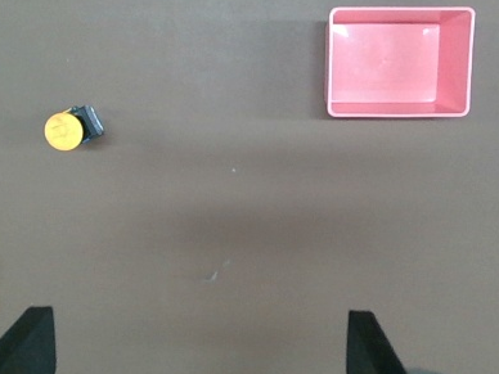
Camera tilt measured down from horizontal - 77 deg
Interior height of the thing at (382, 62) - 6 cm
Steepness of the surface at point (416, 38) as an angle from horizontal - 1 deg
